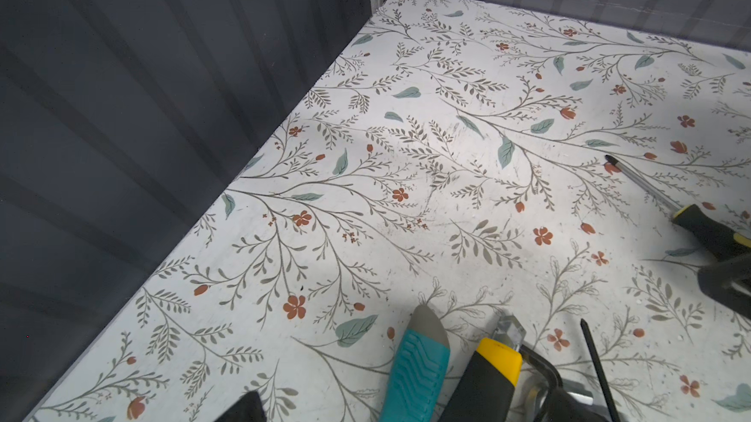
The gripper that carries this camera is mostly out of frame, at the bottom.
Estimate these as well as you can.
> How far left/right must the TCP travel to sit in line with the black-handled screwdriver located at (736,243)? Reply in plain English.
About 247 mm to the right, I think.
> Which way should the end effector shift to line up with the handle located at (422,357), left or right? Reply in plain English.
Right!
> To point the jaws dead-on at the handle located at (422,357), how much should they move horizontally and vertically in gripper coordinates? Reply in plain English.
Aligning the claw with the handle located at (422,357) in the gripper's frame takes 14 mm to the right and 62 mm down.
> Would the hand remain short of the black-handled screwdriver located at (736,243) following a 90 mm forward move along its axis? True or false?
true
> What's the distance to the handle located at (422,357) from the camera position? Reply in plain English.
The camera is 191 mm from the handle located at (422,357).
